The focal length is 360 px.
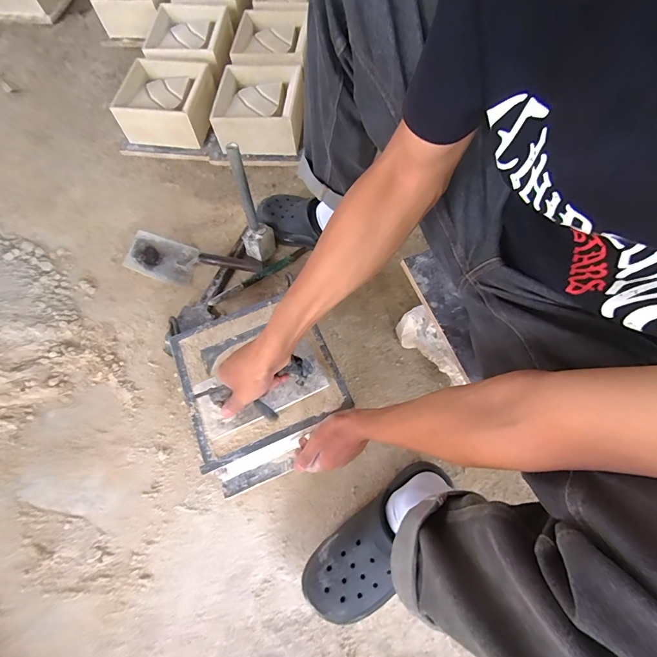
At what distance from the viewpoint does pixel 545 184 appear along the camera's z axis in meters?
0.269

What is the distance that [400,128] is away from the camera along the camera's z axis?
0.341m

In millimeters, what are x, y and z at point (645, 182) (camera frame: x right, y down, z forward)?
(175, -81, 201)

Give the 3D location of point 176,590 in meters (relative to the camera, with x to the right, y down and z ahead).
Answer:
(-0.242, 0.417, 0.578)

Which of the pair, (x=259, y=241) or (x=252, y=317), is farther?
(x=259, y=241)

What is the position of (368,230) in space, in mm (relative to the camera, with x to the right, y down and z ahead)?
(42, -103, 381)

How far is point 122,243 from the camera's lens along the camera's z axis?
0.866 meters

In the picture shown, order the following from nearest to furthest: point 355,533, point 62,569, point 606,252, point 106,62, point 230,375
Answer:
point 606,252 → point 230,375 → point 355,533 → point 62,569 → point 106,62

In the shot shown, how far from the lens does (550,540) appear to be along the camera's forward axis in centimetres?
24.3

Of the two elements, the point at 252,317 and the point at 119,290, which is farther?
the point at 119,290

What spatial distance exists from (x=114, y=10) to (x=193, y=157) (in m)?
0.605

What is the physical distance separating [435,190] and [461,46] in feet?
0.422

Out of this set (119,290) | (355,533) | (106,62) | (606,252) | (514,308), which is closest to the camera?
(606,252)

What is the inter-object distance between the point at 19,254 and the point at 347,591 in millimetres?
974

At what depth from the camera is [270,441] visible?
1.711 ft

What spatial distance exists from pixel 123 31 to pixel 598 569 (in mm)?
1657

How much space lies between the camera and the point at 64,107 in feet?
3.426

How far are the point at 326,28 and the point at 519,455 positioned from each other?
20.21 inches

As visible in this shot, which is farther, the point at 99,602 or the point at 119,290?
the point at 119,290

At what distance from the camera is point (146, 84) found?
3.116 feet

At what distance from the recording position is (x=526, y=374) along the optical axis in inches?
11.14

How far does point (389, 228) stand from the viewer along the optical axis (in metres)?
0.381

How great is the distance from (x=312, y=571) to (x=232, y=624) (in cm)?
17.1
